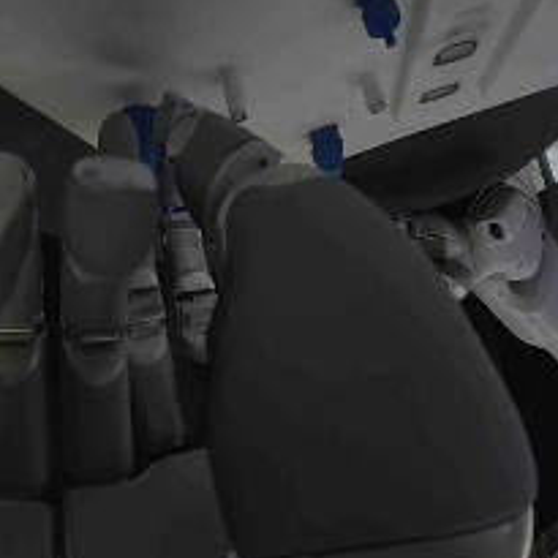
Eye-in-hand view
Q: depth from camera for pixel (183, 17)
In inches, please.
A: 4.2 inches
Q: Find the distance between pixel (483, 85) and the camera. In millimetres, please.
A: 206 millimetres
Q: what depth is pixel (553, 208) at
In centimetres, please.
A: 145.5 centimetres
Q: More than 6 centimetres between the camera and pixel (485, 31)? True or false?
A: true
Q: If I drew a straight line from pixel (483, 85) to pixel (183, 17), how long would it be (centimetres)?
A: 19.7 centimetres
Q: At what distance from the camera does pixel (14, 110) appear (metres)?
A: 0.120 metres
